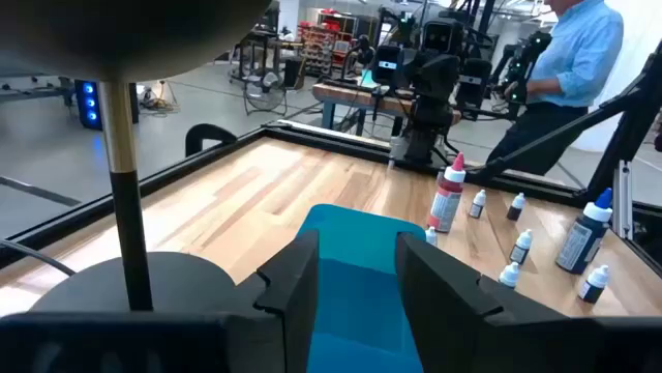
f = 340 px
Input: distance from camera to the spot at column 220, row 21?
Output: 6.3in.
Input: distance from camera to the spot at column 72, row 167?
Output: 96.8in.
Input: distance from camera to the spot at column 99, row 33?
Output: 5.5in.
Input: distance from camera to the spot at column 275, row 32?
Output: 169.0in.
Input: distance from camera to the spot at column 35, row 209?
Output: 75.7in.
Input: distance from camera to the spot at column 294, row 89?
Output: 193.6in.
